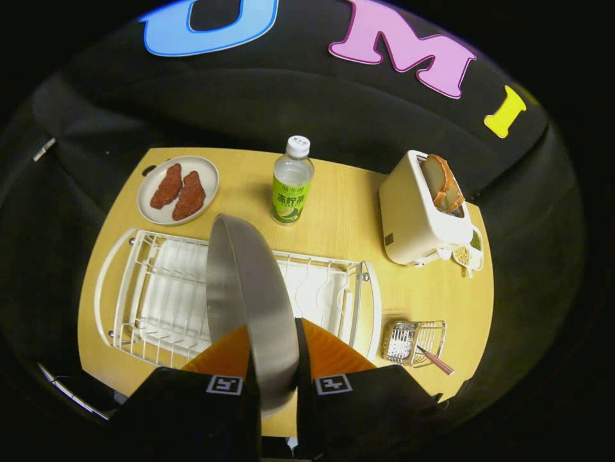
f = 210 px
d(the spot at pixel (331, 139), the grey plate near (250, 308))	21.0 inches
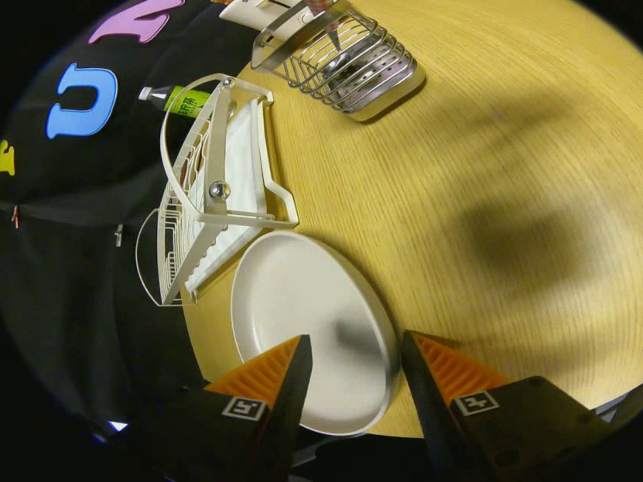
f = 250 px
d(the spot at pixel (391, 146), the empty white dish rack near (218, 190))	5.1 inches
